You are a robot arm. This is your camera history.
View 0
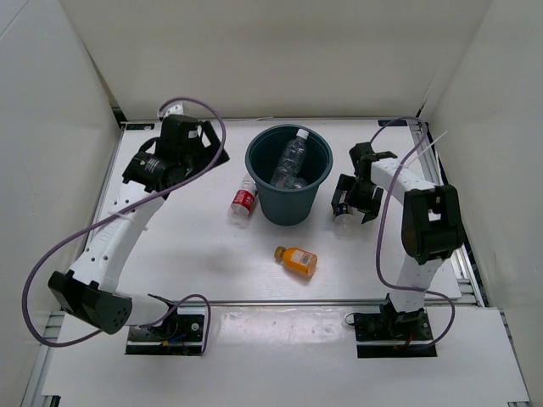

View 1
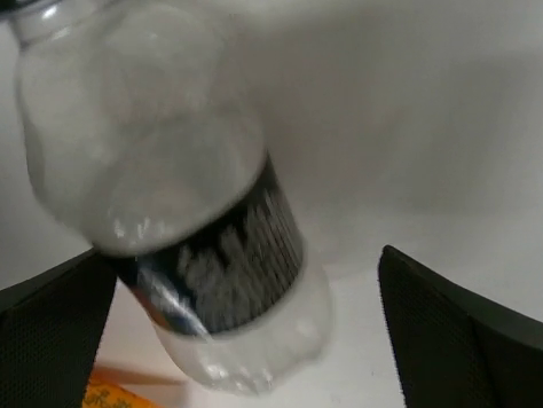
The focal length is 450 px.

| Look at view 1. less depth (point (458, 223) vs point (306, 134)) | point (306, 134) |
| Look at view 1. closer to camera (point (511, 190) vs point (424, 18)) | point (424, 18) |
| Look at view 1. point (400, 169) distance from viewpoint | 0.156 m |
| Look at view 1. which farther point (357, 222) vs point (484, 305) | point (357, 222) |
